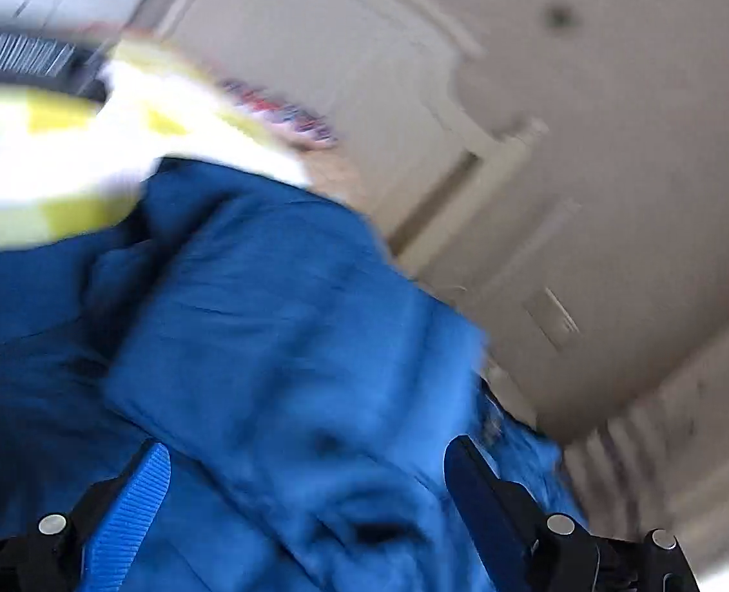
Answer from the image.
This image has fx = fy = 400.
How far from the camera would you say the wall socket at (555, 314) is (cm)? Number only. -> 98.4
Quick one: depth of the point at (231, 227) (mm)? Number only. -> 185
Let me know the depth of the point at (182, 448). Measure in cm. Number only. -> 12.2
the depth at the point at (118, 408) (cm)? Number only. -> 11.9
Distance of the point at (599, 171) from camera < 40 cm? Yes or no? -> no
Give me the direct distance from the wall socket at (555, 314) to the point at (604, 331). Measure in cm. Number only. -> 15.0
